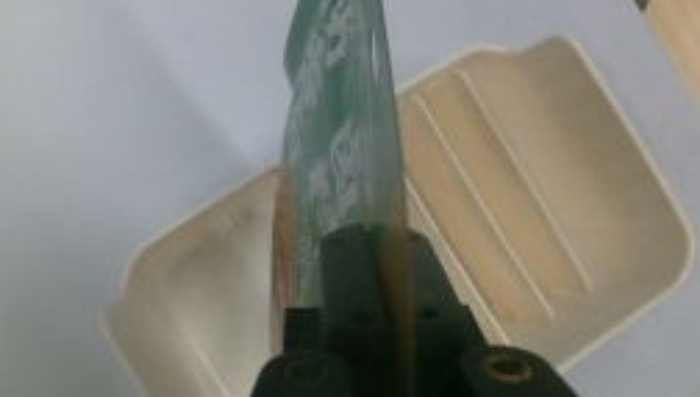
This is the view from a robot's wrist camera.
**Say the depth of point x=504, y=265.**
31.6 centimeters or so.

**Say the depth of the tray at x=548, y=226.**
31.3 centimeters or so.

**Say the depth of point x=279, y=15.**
34.2 centimeters or so.

